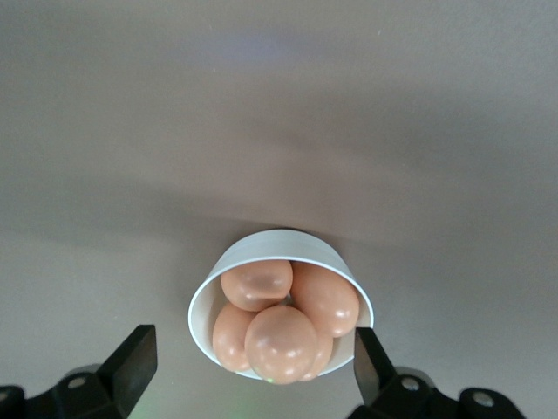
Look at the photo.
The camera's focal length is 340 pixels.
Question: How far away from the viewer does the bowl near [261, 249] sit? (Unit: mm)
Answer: The depth is 199 mm.

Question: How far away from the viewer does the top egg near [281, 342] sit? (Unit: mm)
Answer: The depth is 182 mm.

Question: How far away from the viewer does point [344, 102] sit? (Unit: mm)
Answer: The depth is 185 mm.

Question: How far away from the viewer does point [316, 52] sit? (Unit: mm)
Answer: The depth is 172 mm.

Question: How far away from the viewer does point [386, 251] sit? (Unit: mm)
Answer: The depth is 238 mm.

